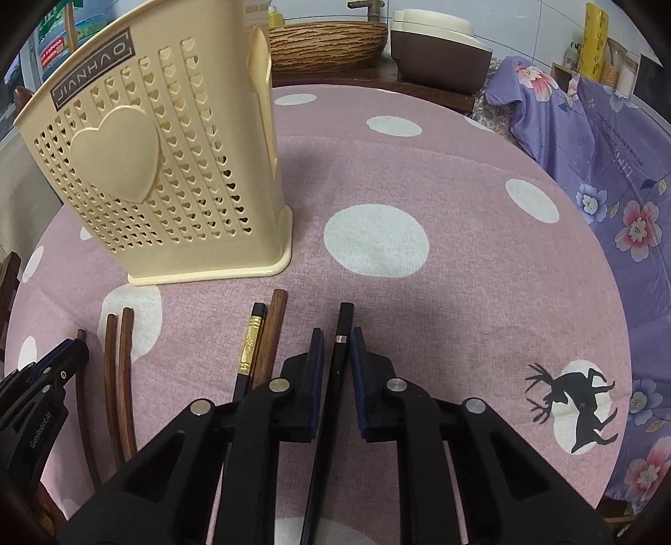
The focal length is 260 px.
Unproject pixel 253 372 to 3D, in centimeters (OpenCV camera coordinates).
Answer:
(-4.1, 5.1, 11.7)

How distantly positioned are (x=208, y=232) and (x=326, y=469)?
0.424ft

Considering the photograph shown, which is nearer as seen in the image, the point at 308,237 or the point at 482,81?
the point at 308,237

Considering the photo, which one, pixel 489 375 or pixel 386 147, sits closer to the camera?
pixel 489 375

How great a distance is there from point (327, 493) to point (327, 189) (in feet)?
0.67

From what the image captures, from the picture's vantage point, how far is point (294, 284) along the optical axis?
14.9 centimetres

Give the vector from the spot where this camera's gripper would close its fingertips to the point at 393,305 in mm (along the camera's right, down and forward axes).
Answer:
(31, -17, 11)

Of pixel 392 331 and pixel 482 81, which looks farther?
pixel 482 81

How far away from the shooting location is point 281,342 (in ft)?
0.42

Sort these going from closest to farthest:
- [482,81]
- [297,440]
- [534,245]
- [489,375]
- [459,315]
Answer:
1. [297,440]
2. [489,375]
3. [459,315]
4. [534,245]
5. [482,81]

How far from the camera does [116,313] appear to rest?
0.14 m

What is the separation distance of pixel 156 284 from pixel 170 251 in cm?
4.1

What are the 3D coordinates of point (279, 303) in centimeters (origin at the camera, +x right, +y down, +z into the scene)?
(-3.0, 1.8, 13.6)

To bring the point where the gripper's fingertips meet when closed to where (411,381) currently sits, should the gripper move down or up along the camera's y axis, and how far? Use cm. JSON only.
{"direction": "down", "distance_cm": 1.8}

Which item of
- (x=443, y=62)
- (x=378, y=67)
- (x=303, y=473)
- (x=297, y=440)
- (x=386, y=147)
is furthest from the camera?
(x=378, y=67)

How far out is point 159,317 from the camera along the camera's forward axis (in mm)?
136

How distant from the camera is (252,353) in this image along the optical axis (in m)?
0.12

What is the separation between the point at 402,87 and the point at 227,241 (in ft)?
1.72

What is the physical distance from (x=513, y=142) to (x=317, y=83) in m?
0.47

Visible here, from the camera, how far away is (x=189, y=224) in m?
0.11

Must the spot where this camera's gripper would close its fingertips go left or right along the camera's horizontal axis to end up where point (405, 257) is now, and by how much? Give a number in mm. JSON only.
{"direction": "right", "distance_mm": 43}

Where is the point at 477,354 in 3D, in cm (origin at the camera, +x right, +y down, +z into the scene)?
(7.7, 4.6, 12.1)

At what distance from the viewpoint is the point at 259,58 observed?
7.3cm

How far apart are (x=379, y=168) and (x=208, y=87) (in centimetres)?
18.0

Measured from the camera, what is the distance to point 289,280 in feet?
0.50

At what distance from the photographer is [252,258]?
0.473 ft

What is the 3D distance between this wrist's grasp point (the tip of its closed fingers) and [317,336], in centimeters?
2.0
